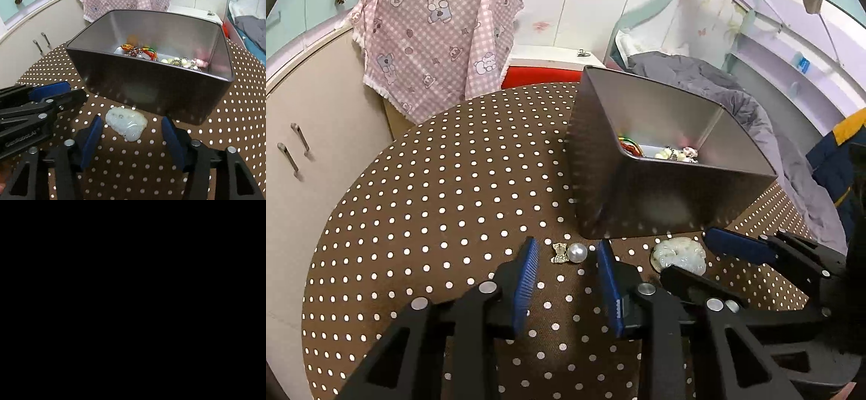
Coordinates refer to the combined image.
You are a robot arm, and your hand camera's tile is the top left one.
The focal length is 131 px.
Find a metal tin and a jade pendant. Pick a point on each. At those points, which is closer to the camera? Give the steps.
Metal tin: pixel (153, 87), depth: about 9.8 cm
Jade pendant: pixel (126, 124), depth: about 12.0 cm
Depths: 9.8 < 12.0
Closer: metal tin
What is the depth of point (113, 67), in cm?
10.1
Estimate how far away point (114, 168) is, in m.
0.100
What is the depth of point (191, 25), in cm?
13.0
